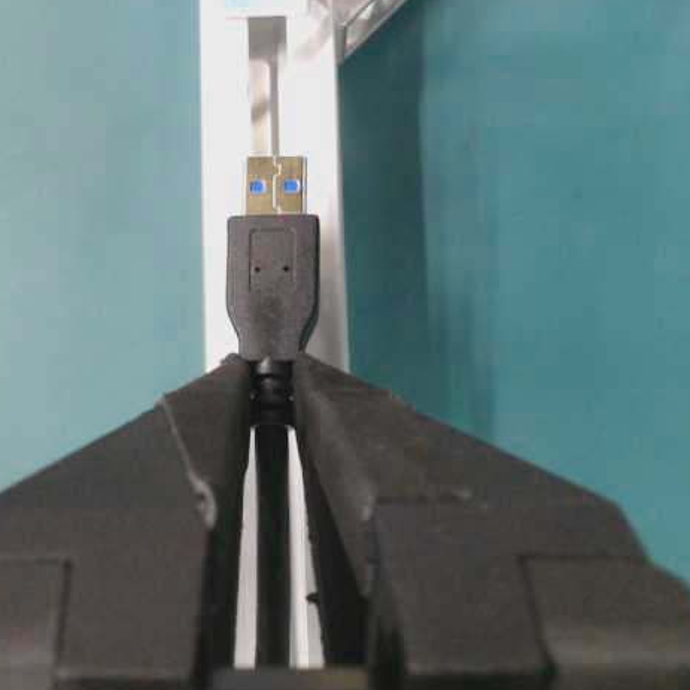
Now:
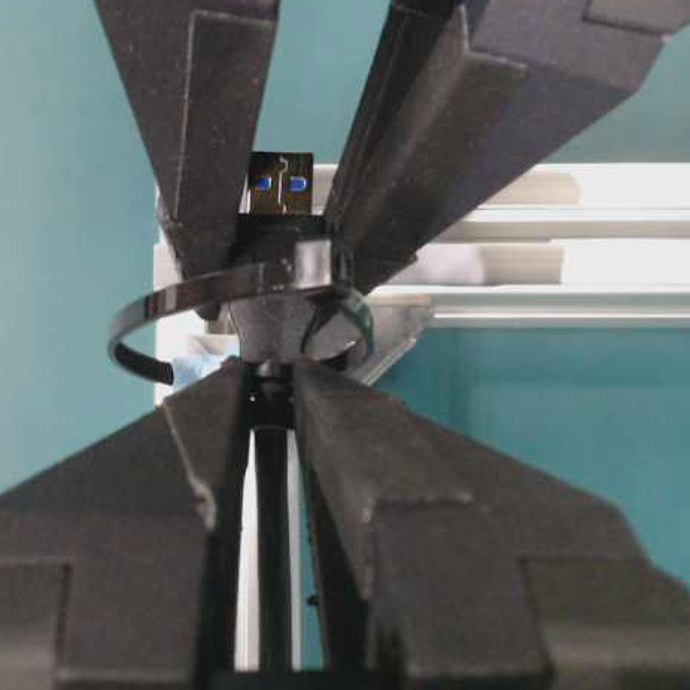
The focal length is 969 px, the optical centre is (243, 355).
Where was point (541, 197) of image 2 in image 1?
out of view
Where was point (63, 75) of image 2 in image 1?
out of view
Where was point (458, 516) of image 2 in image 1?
on the gripper
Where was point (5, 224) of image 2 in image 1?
out of view
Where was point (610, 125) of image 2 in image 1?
out of view
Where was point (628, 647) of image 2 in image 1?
on the gripper
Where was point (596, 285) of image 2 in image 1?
out of view
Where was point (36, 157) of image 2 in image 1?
out of view
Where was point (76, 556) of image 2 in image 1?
on the gripper
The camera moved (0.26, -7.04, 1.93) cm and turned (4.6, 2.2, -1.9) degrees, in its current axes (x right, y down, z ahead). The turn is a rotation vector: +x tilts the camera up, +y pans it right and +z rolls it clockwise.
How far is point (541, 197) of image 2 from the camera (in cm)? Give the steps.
Same point in image 1: out of view, so can't triangulate
Depth by eye: about 20.5 cm
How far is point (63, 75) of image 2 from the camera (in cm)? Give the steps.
Same point in image 1: out of view, so can't triangulate
Depth by eye: about 24.7 cm
